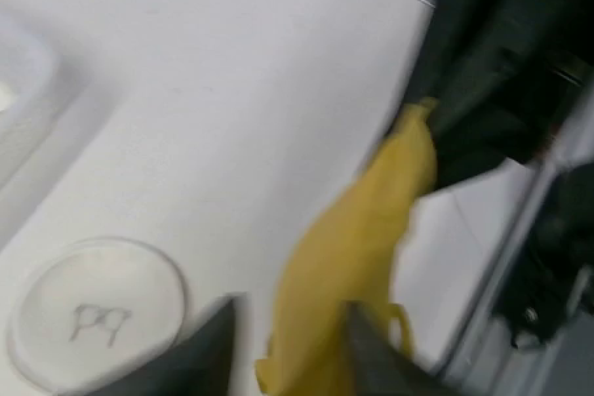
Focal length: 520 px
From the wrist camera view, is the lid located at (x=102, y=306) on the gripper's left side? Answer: yes
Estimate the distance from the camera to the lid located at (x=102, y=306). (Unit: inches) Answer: 19.8
